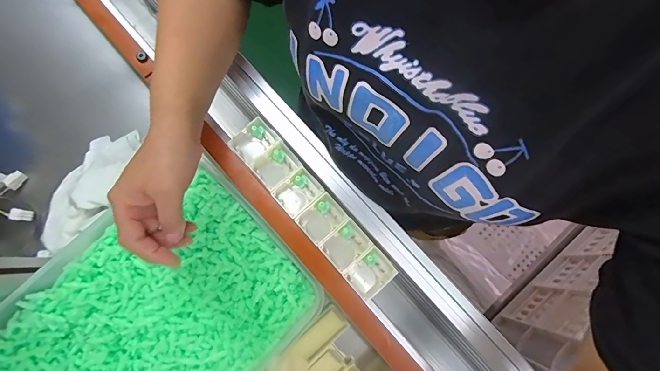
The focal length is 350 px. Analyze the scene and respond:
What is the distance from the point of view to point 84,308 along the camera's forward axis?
1.297ft

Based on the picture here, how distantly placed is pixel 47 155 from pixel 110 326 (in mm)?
445

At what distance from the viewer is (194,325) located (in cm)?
40.7

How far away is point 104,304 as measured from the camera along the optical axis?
402mm

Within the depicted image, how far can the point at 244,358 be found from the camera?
1.310 feet

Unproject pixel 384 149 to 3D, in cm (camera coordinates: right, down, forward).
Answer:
(4.5, -3.0, 29.4)

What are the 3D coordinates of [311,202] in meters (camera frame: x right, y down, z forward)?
(-0.019, 0.017, 0.351)

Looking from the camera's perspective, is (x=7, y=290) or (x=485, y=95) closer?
(x=485, y=95)

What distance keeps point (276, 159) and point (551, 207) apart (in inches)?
9.82

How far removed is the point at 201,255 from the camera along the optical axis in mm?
419

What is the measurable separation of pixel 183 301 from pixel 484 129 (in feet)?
1.220

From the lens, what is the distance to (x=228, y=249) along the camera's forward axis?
0.412 meters

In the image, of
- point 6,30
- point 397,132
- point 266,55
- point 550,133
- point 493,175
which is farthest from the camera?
point 6,30

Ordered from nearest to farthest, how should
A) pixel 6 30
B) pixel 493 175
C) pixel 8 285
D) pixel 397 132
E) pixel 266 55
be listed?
pixel 493 175 < pixel 397 132 < pixel 8 285 < pixel 266 55 < pixel 6 30

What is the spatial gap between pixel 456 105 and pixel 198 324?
367 millimetres

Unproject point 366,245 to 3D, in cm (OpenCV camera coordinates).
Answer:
(3.6, 5.9, 34.8)

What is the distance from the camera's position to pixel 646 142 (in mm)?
162

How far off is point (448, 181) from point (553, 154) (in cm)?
7.3

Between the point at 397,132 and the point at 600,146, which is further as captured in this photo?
the point at 397,132

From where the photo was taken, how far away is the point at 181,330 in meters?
0.401

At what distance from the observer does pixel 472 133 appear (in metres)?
0.226

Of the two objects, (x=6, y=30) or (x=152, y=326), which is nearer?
(x=152, y=326)

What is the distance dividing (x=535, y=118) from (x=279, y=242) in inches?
10.84
